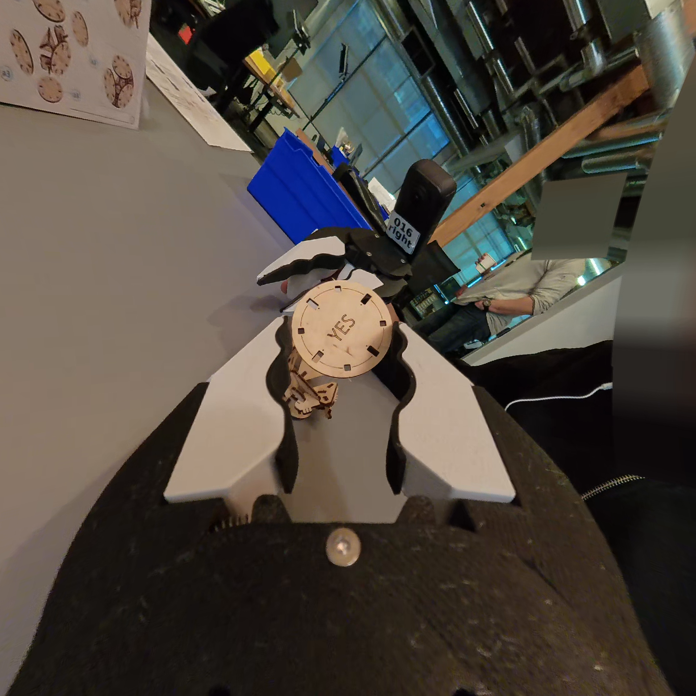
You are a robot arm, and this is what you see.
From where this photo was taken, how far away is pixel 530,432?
33.1 centimeters.

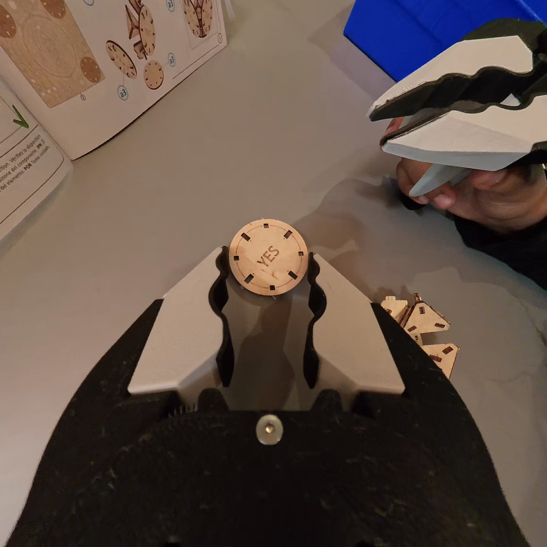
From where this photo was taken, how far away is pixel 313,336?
7.7 centimeters.

